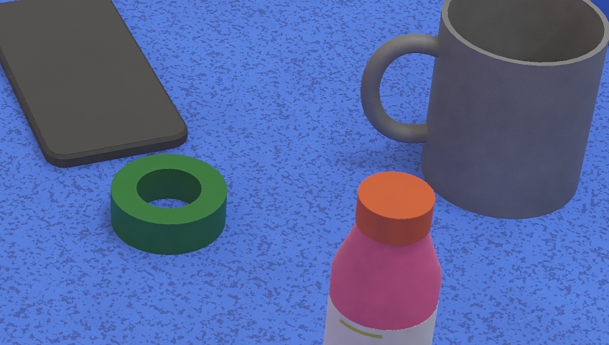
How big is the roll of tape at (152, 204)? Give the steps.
True size ≈ 5.6 cm
Opposite edges: (110, 204), (225, 204)
Size in the image = 225 − 110 = 115 px
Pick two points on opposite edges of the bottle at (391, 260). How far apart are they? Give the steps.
True size ≈ 4.1 cm
Opposite edges: (335, 255), (439, 266)
Size in the image = √((439 − 335)² + (266 − 255)²) = 105 px
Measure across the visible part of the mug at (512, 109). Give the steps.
True size ≈ 11.6 cm
Opposite edges: (363, 109), (594, 109)
Size in the image = 594 − 363 = 231 px
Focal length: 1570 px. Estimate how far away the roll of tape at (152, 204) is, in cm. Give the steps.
Distance from the camera = focal length × true size / size in the image = 1570 × 5.6 / 115 = 76.5 cm
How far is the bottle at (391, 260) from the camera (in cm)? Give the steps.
Distance from the camera = focal length × true size / size in the image = 1570 × 4.1 / 105 = 61.3 cm
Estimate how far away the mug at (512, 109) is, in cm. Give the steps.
Distance from the camera = focal length × true size / size in the image = 1570 × 11.6 / 231 = 78.8 cm
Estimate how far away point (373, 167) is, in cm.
82.9
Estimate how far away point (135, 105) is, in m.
0.85
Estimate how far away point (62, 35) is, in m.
0.90
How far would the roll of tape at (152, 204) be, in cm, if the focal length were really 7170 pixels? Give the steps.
Distance from the camera = focal length × true size / size in the image = 7170 × 5.6 / 115 = 349.1 cm
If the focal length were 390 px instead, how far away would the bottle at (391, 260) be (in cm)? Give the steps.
Distance from the camera = focal length × true size / size in the image = 390 × 4.1 / 105 = 15.2 cm
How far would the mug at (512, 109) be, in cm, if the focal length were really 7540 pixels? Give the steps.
Distance from the camera = focal length × true size / size in the image = 7540 × 11.6 / 231 = 378.6 cm
